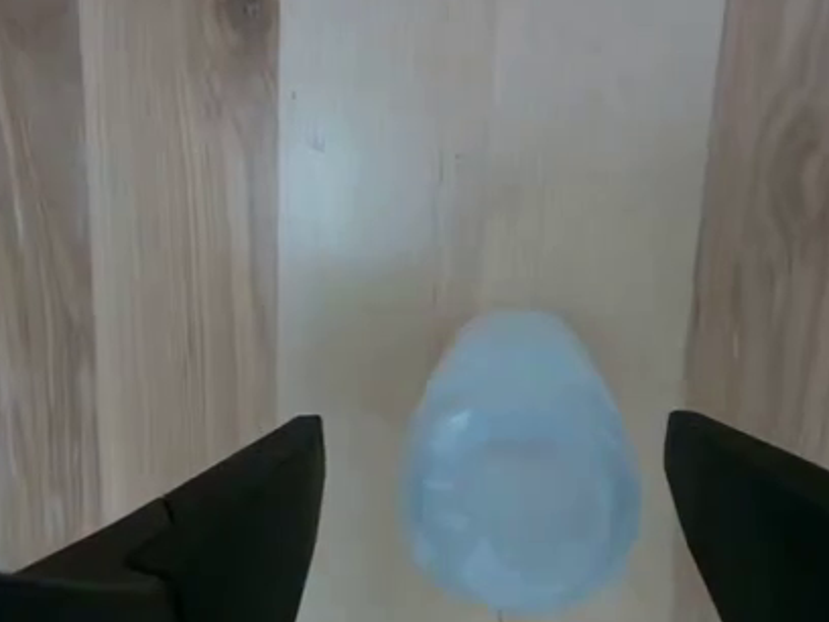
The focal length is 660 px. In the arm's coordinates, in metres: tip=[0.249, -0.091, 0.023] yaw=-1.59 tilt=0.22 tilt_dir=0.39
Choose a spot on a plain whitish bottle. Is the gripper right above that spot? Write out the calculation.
Plain whitish bottle: pixel (519, 462)
Spot straight below the gripper: (493, 445)
Gap right in the image ≈ 0.004 m
Gap up in the image ≈ 0.003 m
Image right, in the arm's axes = (cos(yaw), sin(yaw)) = (cos(-1.59), sin(-1.59)) = (-0.019, -1.000)
Image up, in the arm's axes = (-sin(yaw), cos(yaw)) = (1.000, -0.019)
Move = gap right · image right + gap up · image up = 0.004 · (-0.019, -1.000) + 0.003 · (1.000, -0.019) = (0.003, -0.004) m
Goal = tip + move = (0.249, -0.091) + (0.003, -0.004) = (0.252, -0.095) m
Distance to move = √(0.003² + (-0.004)²) = 0.005 m
Lined up (within 0.02 m)? 0.005 < 0.02, so yes
